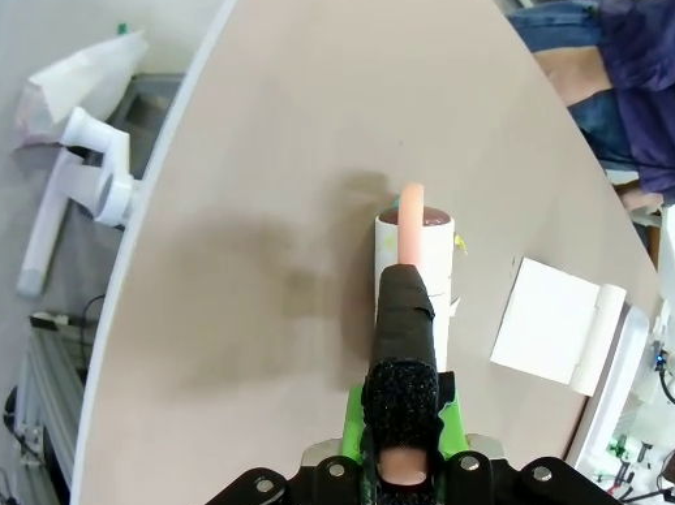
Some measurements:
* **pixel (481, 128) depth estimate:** 33.0 centimetres
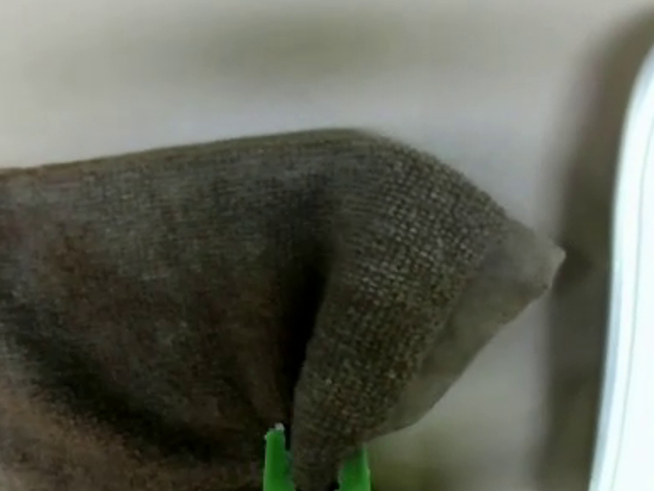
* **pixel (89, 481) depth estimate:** 14.5 centimetres
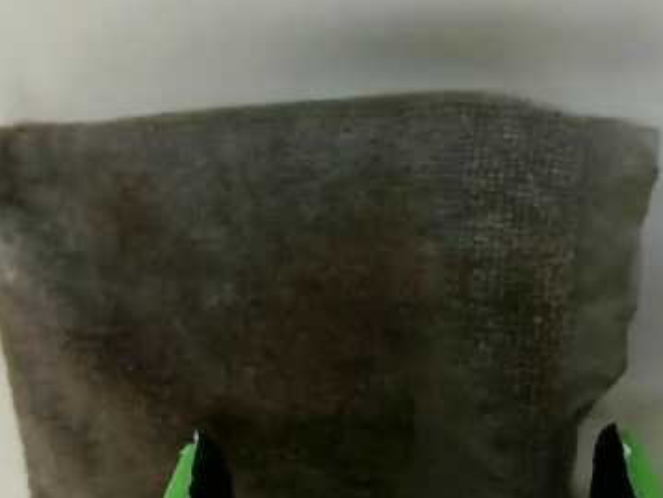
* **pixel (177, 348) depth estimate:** 16.1 centimetres
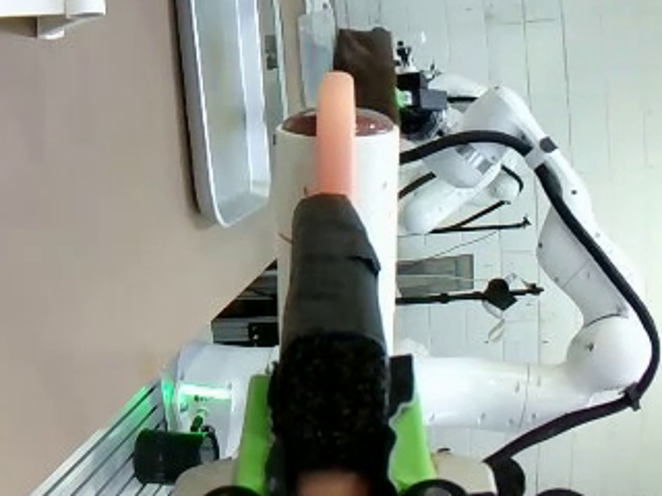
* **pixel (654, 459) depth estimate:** 389.3 centimetres
